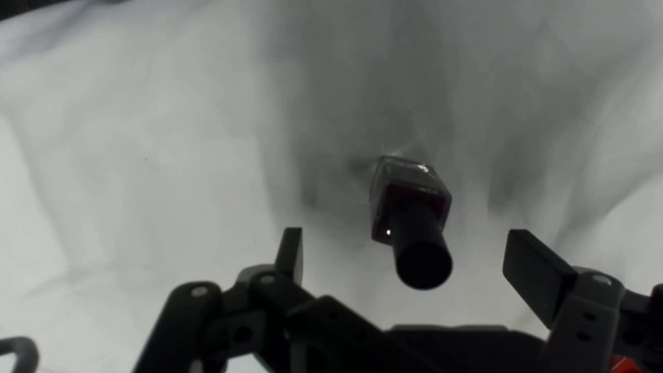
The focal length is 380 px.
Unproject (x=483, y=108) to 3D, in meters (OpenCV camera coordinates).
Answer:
(0.069, -0.037, 0.174)

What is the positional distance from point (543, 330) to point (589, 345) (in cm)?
14.7

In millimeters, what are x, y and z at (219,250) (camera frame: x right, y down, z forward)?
(-62, 34, 208)

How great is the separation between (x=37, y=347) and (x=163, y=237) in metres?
0.122

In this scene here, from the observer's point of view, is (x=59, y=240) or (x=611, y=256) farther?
(x=59, y=240)

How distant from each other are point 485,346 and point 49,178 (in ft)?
0.728

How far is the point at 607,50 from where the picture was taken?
0.163 meters

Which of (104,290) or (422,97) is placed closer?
(422,97)

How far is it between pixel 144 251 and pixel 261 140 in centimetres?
9.4

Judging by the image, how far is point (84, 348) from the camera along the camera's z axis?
0.237 meters

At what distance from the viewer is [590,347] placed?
81 mm

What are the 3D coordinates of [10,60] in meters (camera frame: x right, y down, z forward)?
(-0.157, -0.062, 0.185)

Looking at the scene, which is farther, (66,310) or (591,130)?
(66,310)

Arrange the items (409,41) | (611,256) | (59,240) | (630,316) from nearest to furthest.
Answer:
(630,316), (409,41), (611,256), (59,240)

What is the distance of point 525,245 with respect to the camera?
0.469ft

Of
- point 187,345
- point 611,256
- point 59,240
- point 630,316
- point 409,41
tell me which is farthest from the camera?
point 59,240

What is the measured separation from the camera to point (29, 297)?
22.8 cm

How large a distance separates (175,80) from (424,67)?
0.382 ft

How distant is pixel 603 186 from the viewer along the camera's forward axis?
181 mm

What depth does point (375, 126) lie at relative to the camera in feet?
0.594

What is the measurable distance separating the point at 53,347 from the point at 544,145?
30.5 centimetres

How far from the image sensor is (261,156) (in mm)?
190

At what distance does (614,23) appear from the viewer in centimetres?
16.0
